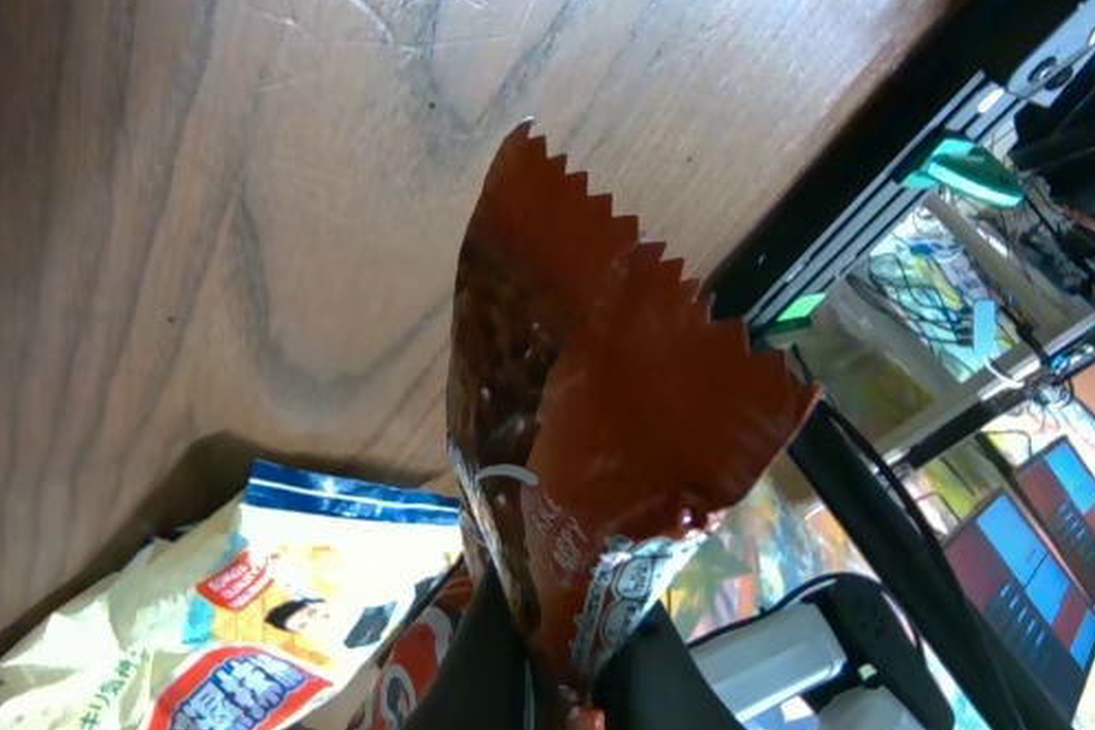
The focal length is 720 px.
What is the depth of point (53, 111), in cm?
11.3
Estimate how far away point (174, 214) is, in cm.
14.0
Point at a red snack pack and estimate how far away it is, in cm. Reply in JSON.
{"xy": [625, 416], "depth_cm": 7.0}
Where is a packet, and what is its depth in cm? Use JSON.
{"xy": [214, 638], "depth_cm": 23.9}
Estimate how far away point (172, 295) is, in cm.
15.7
